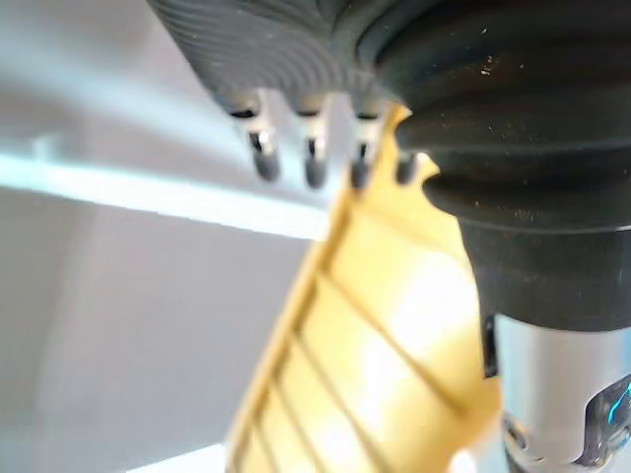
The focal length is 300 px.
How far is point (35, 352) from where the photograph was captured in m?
0.770

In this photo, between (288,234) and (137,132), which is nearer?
(137,132)

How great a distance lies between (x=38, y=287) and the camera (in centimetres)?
71.2

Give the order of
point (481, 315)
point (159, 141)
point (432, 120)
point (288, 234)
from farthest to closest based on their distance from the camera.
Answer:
1. point (288, 234)
2. point (159, 141)
3. point (481, 315)
4. point (432, 120)

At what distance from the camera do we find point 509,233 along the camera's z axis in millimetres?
61

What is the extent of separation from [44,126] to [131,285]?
419 millimetres

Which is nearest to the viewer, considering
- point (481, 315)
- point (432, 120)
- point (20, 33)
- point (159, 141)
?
point (432, 120)

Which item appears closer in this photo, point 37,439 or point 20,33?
point 20,33

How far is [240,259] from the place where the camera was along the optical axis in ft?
3.230

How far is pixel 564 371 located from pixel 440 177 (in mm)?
48

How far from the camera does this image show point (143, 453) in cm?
114.7

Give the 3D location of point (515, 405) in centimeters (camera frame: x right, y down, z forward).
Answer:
(4.7, 3.9, 7.3)

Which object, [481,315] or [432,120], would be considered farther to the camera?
[481,315]

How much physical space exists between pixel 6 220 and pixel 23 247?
0.071 meters

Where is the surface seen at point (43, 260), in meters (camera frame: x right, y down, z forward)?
(-0.654, 0.036, 0.694)

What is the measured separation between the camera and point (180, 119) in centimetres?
72.3

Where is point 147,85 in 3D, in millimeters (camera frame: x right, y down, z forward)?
(-389, -353, 657)

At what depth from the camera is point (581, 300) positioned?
2.23 inches

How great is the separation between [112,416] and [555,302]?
4.308 ft

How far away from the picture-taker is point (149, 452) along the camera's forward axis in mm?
1167

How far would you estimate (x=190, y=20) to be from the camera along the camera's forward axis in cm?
6.0

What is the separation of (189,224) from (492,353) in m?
0.872
